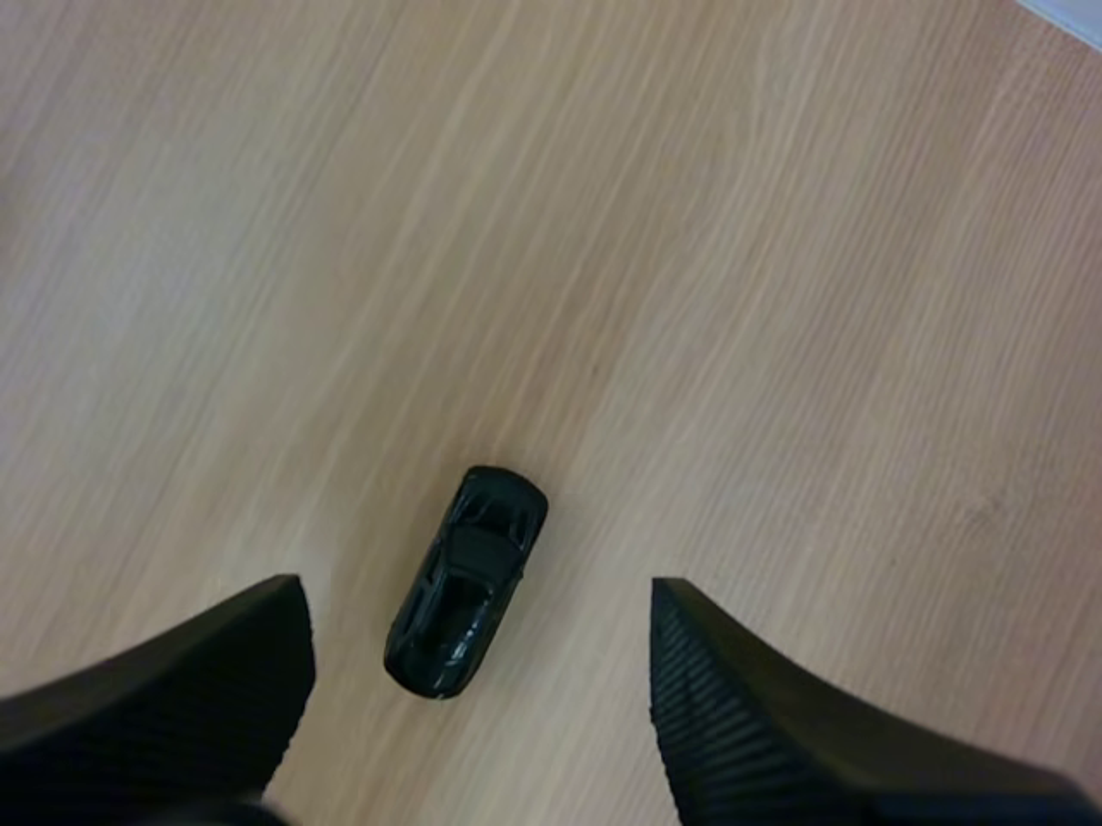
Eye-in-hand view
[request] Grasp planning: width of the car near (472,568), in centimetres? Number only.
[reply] 2.7
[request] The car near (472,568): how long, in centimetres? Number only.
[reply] 6.7
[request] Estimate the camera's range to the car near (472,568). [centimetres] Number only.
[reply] 18.8
